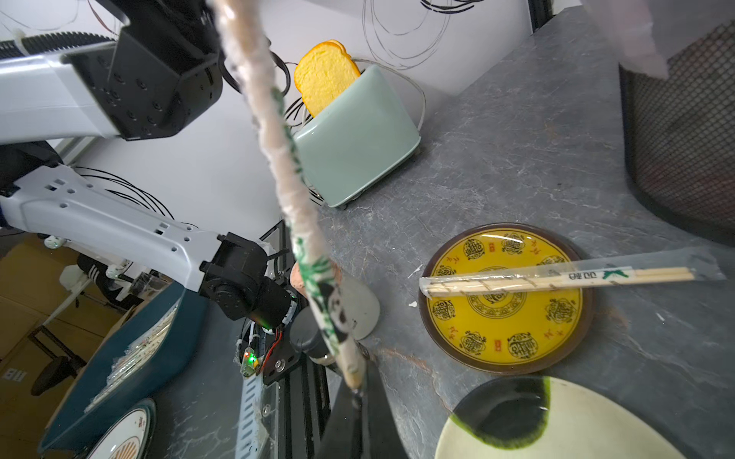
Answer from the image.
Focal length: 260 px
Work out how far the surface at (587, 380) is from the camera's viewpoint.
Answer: Approximately 187mm.
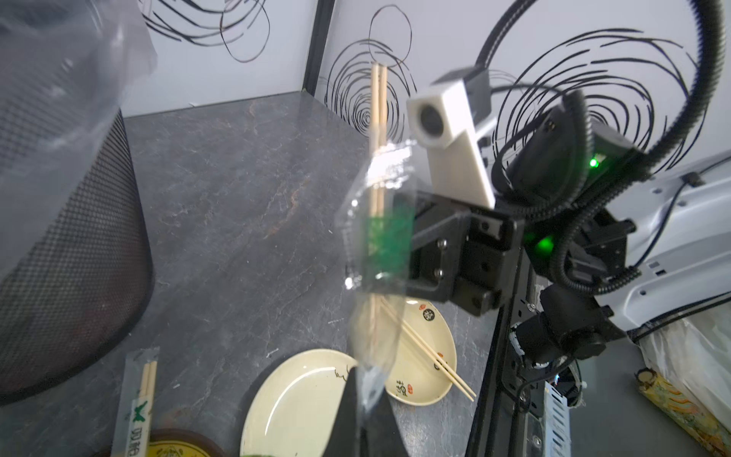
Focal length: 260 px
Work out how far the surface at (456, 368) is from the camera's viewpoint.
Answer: Approximately 373mm.
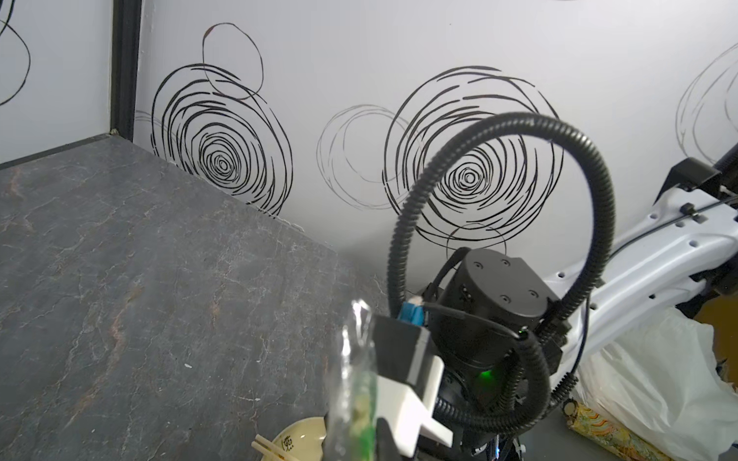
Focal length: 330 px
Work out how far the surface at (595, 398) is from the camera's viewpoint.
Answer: Approximately 617mm.
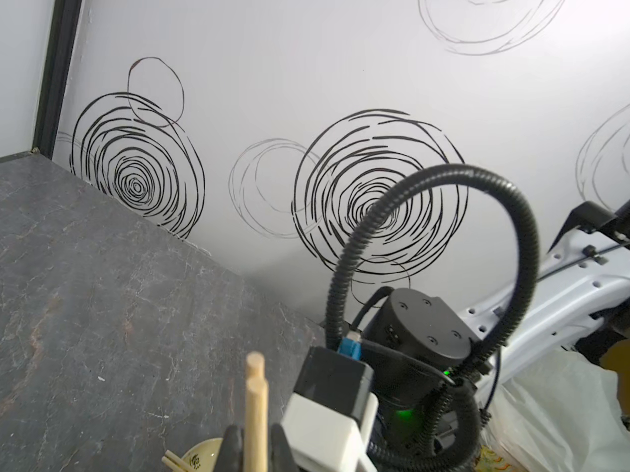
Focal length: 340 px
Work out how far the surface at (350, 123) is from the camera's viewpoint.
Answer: Approximately 622mm.
